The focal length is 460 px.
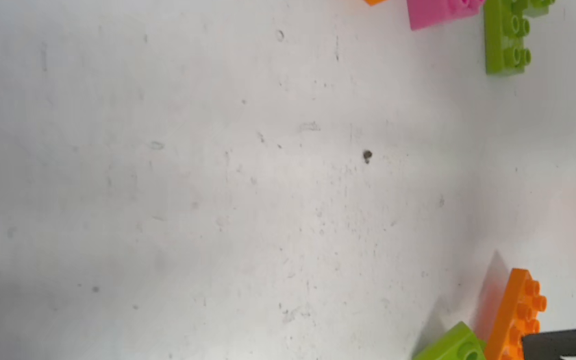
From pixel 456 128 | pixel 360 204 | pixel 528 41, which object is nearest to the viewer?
pixel 360 204

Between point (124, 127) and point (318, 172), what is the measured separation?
7.8 centimetres

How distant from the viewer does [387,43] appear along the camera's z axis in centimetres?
21.1

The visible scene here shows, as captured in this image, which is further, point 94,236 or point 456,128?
point 456,128

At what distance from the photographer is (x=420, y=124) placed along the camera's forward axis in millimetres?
229

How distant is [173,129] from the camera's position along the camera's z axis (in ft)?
0.46

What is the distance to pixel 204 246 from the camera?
145mm

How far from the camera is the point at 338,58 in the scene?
18.9 cm

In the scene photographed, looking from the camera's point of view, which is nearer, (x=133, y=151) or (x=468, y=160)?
(x=133, y=151)

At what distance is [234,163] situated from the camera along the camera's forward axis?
0.15 m

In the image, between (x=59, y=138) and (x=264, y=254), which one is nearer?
(x=59, y=138)

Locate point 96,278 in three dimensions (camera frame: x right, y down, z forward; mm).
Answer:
(-51, 26, 123)

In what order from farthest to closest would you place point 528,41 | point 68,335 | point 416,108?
1. point 528,41
2. point 416,108
3. point 68,335

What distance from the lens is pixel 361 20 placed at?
199 millimetres

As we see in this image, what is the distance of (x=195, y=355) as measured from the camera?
0.14 meters

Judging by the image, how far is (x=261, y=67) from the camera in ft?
0.53

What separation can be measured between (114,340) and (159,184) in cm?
4.3

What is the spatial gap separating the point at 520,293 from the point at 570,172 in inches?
6.19

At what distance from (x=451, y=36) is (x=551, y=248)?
0.19m

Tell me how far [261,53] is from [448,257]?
15.0 cm

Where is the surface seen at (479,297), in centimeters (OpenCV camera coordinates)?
(11.4, 6.6, 26.8)

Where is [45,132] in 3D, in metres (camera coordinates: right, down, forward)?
(-0.060, -0.010, 0.116)

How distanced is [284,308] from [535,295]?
0.594 ft
